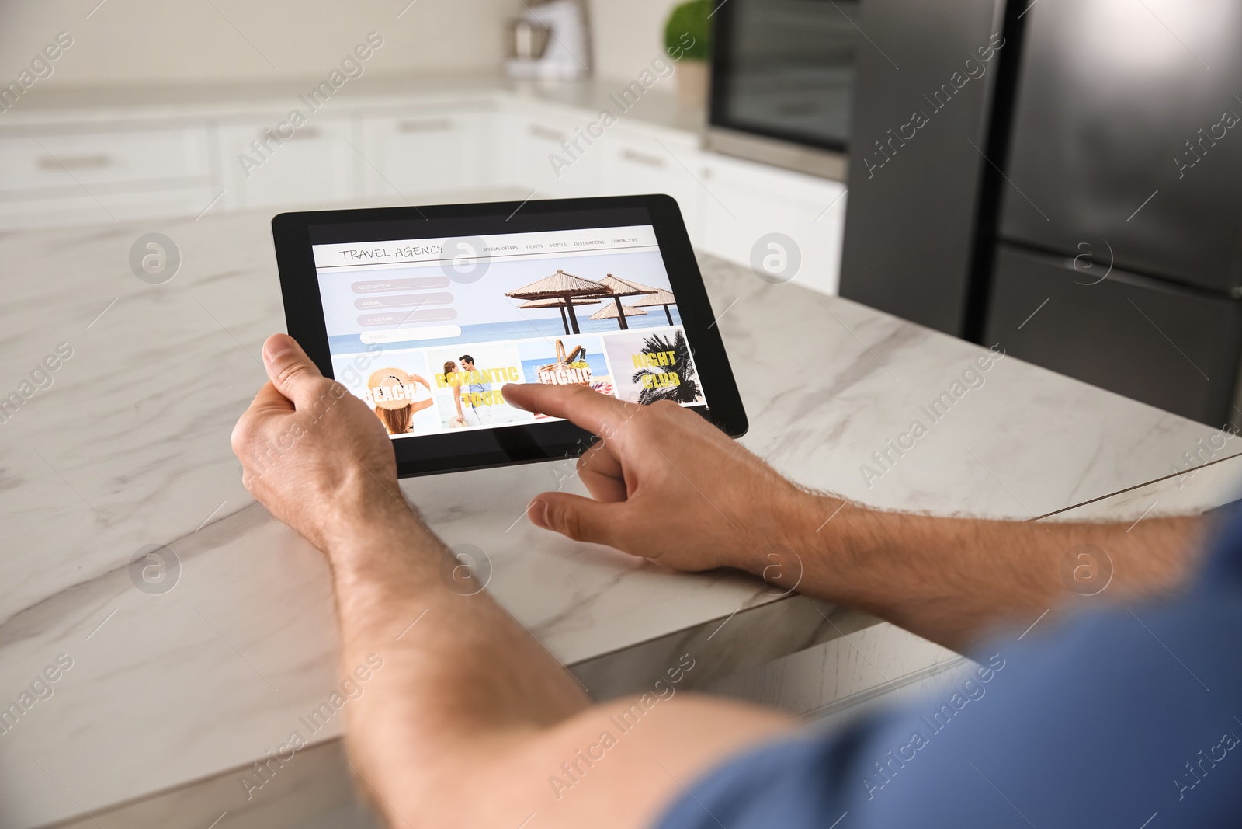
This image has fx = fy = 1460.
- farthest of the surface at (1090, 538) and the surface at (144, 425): The surface at (144, 425)
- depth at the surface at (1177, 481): 825 mm
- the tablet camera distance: 797 mm
